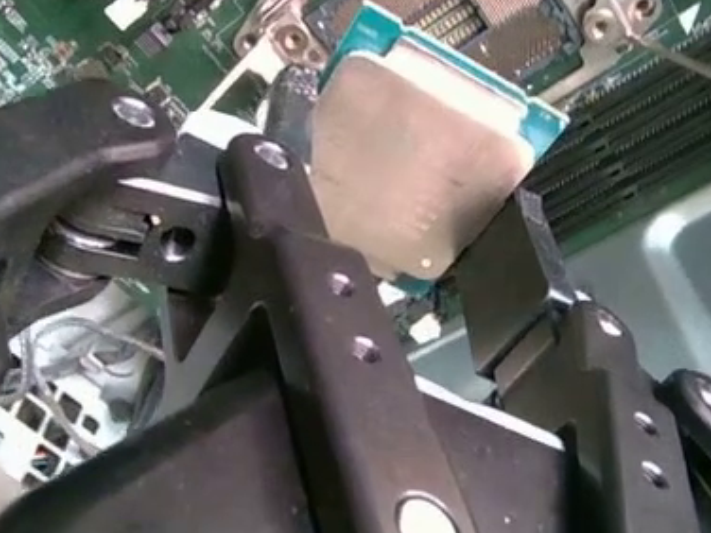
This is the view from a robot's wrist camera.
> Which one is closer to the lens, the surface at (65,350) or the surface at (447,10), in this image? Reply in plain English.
I'd say the surface at (447,10).
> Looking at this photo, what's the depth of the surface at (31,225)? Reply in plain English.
It's about 8.9 centimetres away.
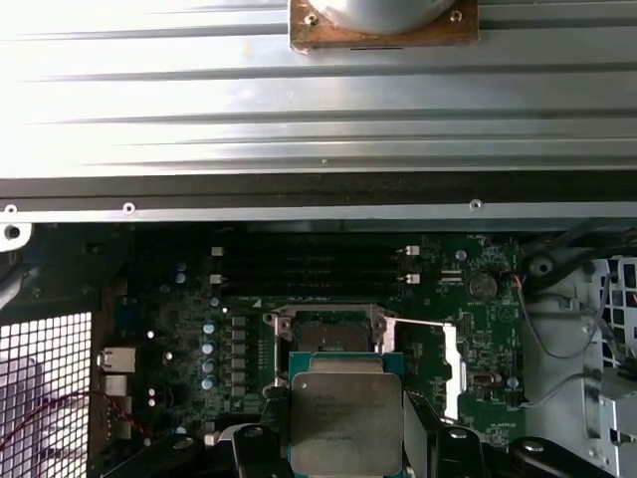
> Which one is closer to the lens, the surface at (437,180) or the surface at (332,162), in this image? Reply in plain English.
I'd say the surface at (437,180).
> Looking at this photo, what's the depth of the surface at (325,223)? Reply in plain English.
It's about 27.3 centimetres away.
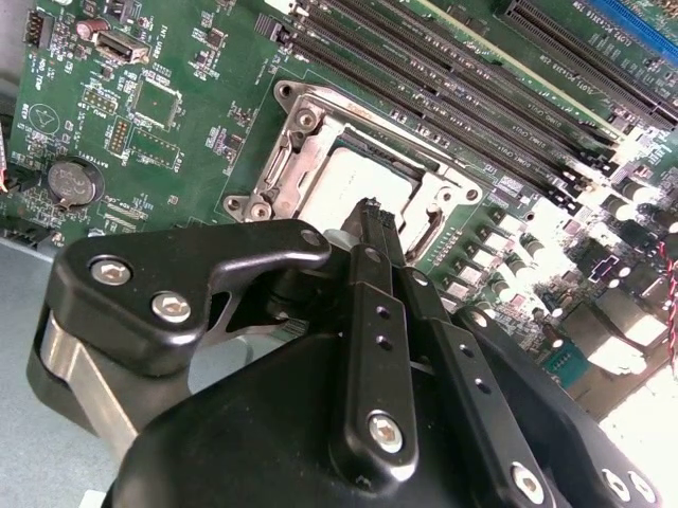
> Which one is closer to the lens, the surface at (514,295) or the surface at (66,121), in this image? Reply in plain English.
I'd say the surface at (66,121).
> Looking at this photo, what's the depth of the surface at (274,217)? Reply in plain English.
It's about 18.9 centimetres away.
